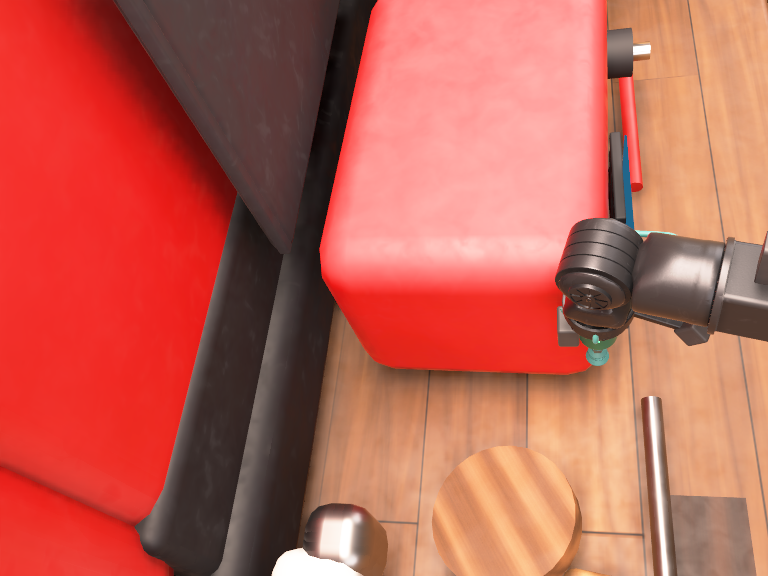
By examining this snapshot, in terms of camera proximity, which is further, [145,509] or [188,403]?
[188,403]

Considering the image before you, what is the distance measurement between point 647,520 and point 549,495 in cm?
13.1

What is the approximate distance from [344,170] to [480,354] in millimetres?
295

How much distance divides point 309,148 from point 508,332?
1.225ft

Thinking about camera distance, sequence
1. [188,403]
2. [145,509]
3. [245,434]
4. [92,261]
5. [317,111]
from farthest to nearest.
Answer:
[317,111] > [245,434] > [188,403] > [145,509] > [92,261]

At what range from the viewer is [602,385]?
3.292ft

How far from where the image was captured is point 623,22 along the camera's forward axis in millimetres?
1336

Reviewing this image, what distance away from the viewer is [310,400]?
101.8 cm

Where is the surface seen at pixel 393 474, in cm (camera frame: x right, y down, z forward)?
(1.3, 25.5, 100.9)

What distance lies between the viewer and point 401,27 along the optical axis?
3.336ft

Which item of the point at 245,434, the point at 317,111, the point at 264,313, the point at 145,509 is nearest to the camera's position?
the point at 145,509

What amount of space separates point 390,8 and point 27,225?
0.661 m

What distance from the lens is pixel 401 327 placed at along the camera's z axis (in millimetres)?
927

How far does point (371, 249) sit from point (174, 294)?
22.4cm

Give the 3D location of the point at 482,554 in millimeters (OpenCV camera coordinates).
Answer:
(117, 316, 875)

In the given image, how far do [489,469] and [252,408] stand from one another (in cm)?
30.9

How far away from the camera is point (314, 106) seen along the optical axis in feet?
3.415

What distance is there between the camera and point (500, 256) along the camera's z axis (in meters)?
0.799

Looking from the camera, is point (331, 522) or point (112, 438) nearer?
point (112, 438)

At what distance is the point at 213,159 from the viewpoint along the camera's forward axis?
0.849 metres

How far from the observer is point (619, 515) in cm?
91.4

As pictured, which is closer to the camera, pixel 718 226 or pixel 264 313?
pixel 264 313

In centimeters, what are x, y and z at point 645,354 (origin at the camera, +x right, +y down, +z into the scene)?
(35.9, 9.1, 101.1)
